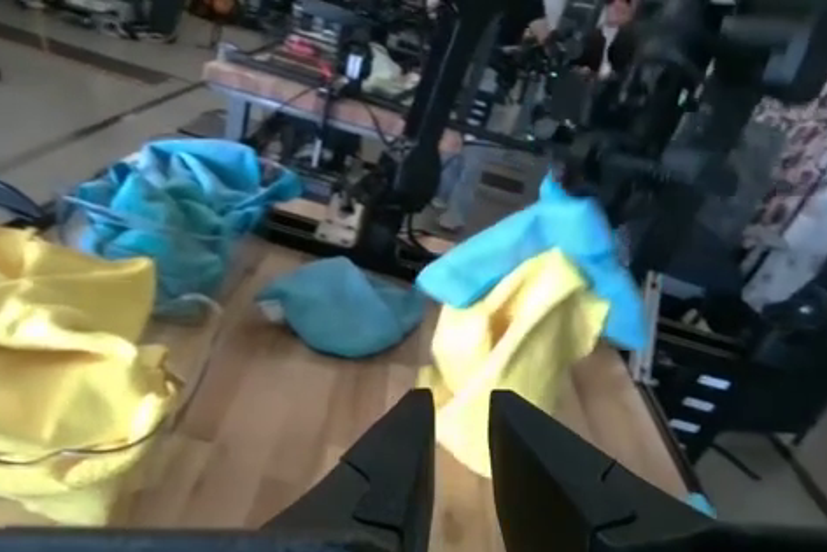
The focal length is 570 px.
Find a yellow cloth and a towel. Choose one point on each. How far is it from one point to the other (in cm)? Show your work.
Yellow cloth: at (4, 375), depth ≈ 29.7 cm
Towel: at (351, 314), depth ≈ 60.7 cm
Offset in the image plane ≈ 15.3 cm
Depth offset = 60.7 - 29.7 = 31.0 cm
Distance = √(offset in the image plane² + depth offset²) = √(15.3² + 31.0²) = 34.6 cm
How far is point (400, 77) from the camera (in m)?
2.108
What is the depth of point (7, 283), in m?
0.339
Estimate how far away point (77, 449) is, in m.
0.299
